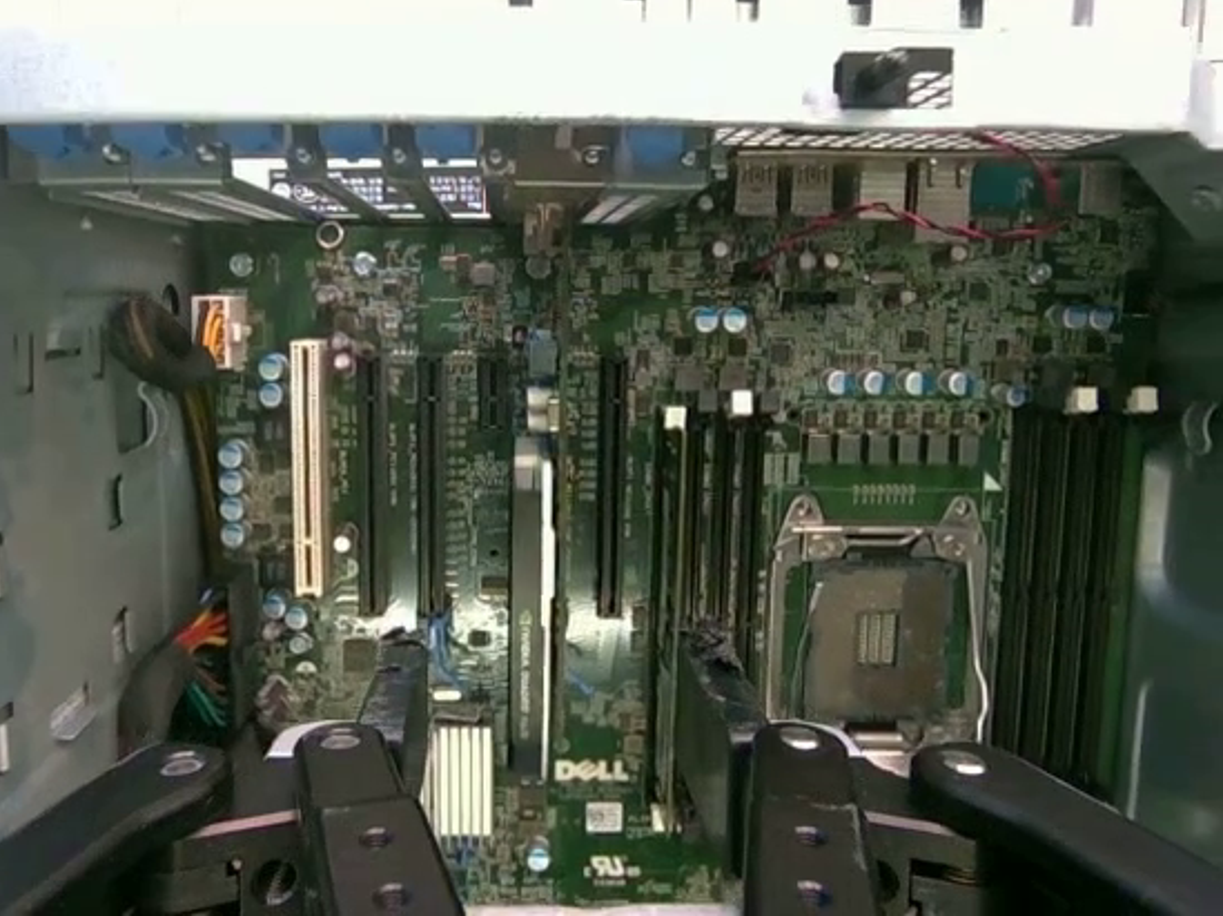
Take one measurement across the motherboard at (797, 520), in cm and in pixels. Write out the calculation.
Physical size ≈ 30.3 cm
Endpoints: (263, 587), (1129, 479)
Apparent size = √((1129 - 263)² + (587 - 479)²) = 873 px
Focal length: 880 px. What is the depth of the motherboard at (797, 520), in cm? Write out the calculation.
Distance from the camera = focal length × physical size / apparent size = 880 × 30.3 / 873 = 30.5 cm
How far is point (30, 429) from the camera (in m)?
0.200
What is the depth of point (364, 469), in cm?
30.1
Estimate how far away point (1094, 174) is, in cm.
26.8
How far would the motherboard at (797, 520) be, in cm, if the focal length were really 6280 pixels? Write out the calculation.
Distance from the camera = focal length × physical size / apparent size = 6280 × 30.3 / 873 = 218.0 cm
